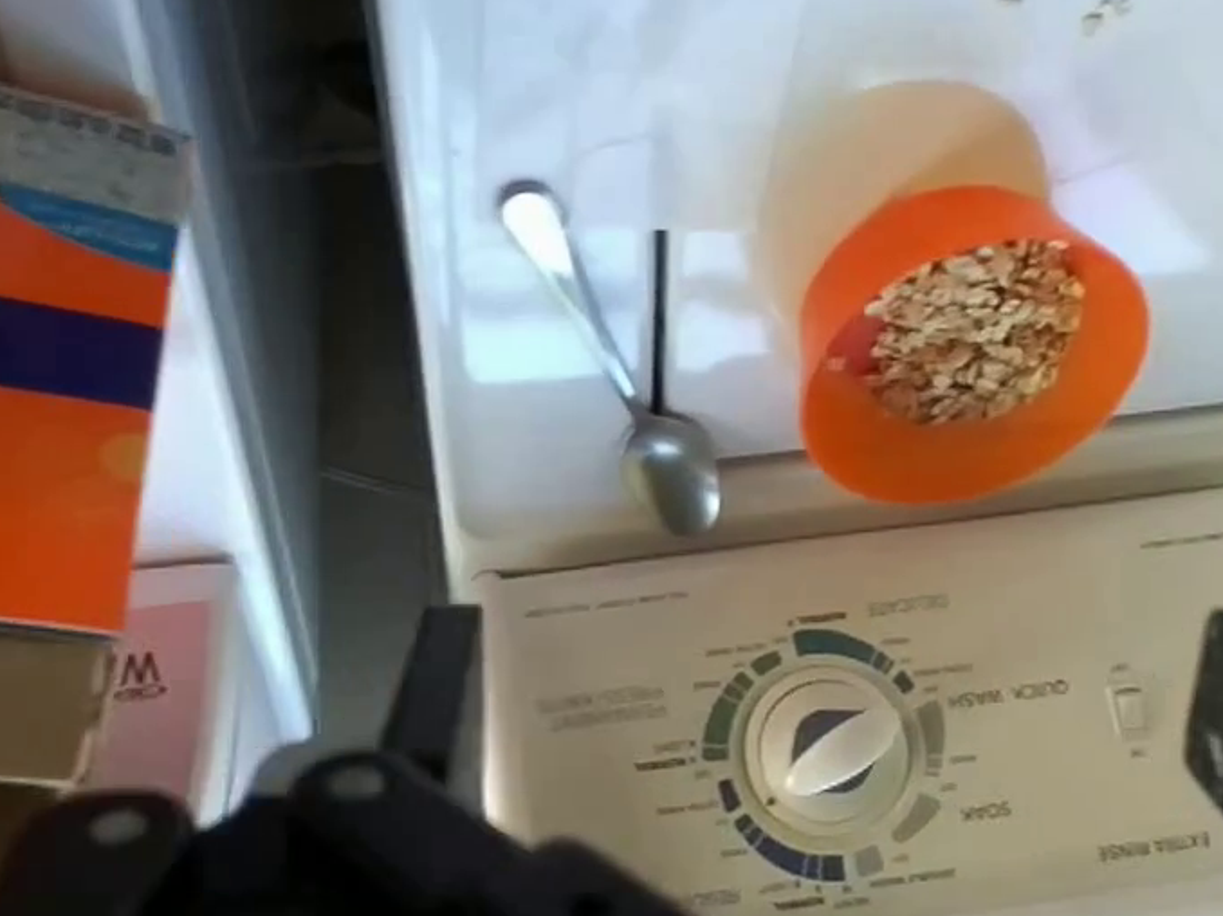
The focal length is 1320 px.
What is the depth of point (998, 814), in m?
0.482
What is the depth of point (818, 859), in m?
0.478
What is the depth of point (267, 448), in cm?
54.5
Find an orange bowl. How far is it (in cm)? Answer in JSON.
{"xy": [901, 460], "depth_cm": 49.0}
